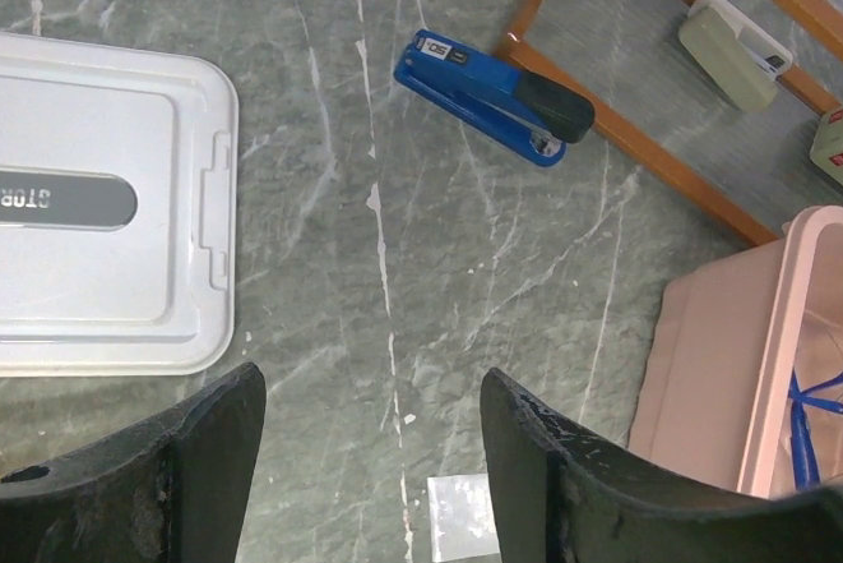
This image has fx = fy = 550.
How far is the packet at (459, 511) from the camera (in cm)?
39.8
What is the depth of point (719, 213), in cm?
47.2
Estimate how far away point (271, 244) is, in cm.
38.8
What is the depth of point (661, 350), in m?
0.45
